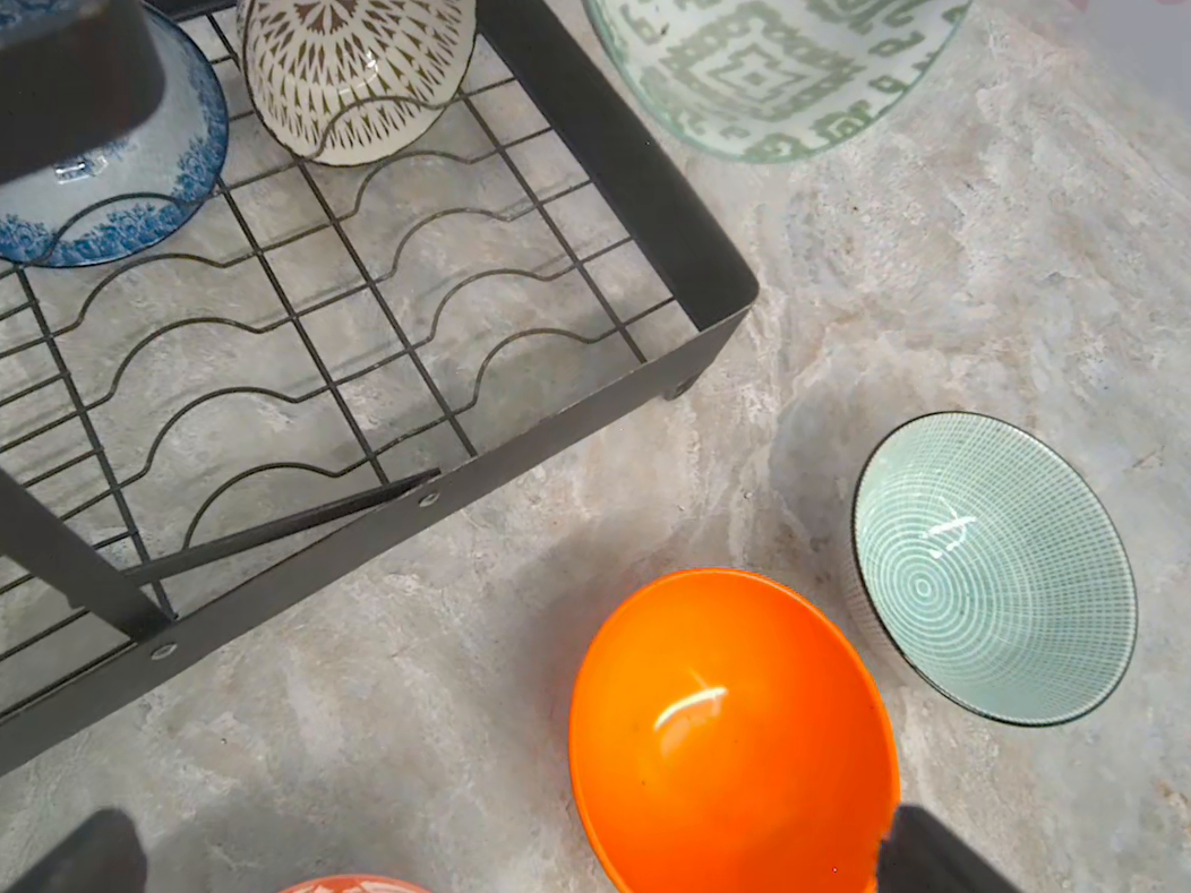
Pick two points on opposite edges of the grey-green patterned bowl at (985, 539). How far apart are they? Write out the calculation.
Actual size ≈ 9.7 cm
Edge pixels: (895, 646), (1092, 493)
Apparent size = √((1092 − 895)² + (646 − 493)²) = 249 px
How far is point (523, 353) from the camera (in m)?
0.362
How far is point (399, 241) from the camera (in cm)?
37.7
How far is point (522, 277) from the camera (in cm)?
37.9
